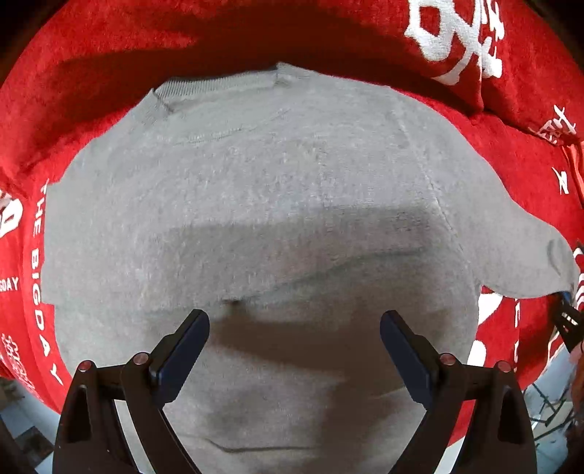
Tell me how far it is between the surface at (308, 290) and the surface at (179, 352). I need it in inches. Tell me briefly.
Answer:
I'd say 3.7 inches.
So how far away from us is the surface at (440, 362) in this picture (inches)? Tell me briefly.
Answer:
About 2.5 inches from the camera.
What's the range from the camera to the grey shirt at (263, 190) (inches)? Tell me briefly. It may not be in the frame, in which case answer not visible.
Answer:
It's about 6.1 inches away.
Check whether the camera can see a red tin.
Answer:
No.
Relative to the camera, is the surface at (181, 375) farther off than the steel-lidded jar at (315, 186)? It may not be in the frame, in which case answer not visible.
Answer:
not visible
